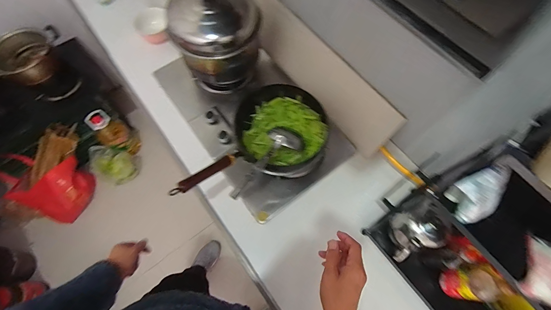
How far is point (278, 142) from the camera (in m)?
0.71
